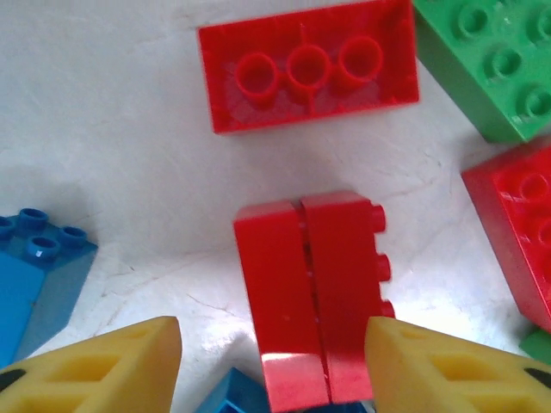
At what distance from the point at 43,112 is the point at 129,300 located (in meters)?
0.08

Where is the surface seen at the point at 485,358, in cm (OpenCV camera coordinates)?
(4.3, 3.0, 6.7)

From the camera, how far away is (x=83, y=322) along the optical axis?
5.47 inches

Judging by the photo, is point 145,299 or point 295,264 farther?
point 145,299

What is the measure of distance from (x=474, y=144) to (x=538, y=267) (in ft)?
0.16

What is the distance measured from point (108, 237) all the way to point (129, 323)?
3.7cm

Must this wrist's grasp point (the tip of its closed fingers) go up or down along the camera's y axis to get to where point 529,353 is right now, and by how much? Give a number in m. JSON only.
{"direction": "down", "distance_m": 0.021}

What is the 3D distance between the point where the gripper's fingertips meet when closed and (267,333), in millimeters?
13

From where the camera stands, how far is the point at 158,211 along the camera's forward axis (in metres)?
0.13

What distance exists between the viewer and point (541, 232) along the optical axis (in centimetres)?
10.8

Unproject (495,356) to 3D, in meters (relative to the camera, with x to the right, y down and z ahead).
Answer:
(0.045, 0.030, 0.067)

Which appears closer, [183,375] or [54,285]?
[54,285]

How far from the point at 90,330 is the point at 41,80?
10.1cm

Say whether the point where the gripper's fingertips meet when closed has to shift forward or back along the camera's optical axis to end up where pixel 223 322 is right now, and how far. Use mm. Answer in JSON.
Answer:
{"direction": "forward", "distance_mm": 45}

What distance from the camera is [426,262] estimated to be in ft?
0.43

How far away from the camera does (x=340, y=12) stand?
9.9 centimetres

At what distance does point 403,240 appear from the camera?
13.1 cm

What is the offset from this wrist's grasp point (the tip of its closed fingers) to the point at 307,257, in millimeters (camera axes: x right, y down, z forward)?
(11, -20, 12)

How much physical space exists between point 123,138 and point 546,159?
0.478ft

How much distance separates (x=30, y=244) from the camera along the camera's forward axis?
4.17 inches

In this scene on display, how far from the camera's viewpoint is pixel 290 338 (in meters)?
0.10

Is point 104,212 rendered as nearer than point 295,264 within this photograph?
No

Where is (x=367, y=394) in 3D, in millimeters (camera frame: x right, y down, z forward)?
(31, 60, 107)

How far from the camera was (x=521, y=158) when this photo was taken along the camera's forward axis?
109 millimetres

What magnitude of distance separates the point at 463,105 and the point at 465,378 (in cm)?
9.1
